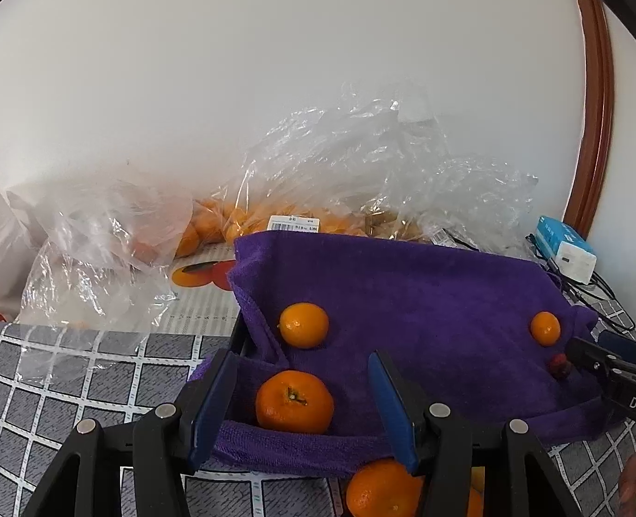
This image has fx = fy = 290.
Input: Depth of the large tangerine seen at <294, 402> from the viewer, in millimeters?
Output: 125 mm.
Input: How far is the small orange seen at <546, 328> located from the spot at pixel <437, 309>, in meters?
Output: 0.117 m.
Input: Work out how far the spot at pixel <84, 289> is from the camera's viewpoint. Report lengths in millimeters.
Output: 188 mm.
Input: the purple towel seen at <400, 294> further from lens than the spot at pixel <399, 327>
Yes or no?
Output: Yes.
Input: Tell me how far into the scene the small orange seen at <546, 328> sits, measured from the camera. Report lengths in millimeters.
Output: 199 mm.
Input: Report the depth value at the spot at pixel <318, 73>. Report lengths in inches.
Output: 12.5 in.
